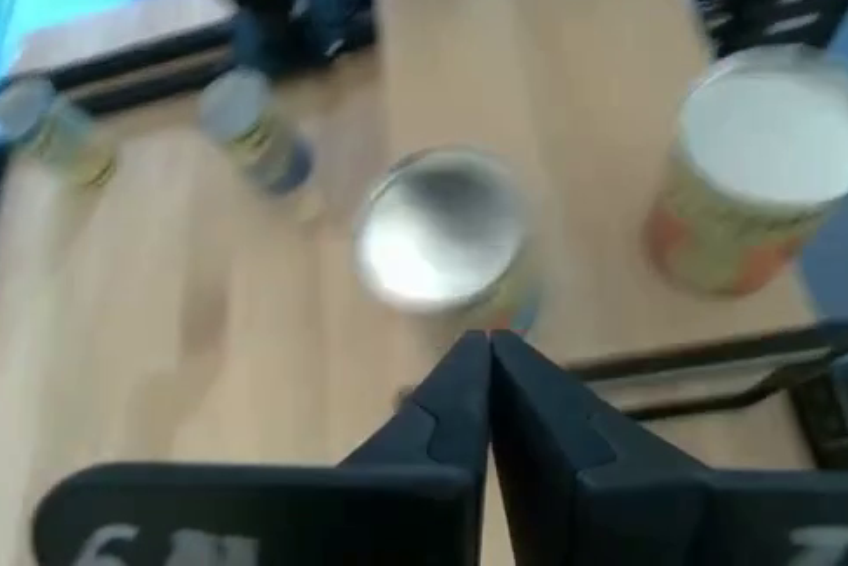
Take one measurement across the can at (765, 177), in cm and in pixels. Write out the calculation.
Physical size: about 6.6 cm
Edge pixels: (684, 102), (817, 225)
Size in pixels = sqrt((817 - 684)^2 + (225 - 102)^2) = 181 px
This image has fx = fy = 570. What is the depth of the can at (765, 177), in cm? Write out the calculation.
Depth = focal length * physical size / size in pixels = 570 * 6.6 / 181 = 20.8 cm
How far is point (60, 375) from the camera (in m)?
0.52
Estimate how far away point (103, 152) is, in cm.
59.2
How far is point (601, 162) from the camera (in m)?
0.32
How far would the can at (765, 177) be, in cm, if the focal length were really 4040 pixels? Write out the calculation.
Depth = focal length * physical size / size in pixels = 4040 * 6.6 / 181 = 147.3 cm
